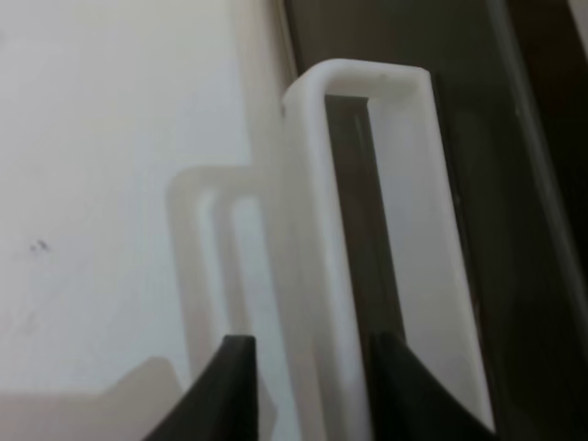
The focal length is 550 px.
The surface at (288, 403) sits 147 mm from the camera.
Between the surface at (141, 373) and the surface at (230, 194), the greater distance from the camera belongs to the surface at (230, 194).
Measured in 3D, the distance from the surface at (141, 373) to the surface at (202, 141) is 63 mm.
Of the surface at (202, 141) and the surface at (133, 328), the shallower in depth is the surface at (133, 328).
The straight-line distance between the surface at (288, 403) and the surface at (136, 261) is 54 mm.
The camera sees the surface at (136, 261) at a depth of 138 mm.
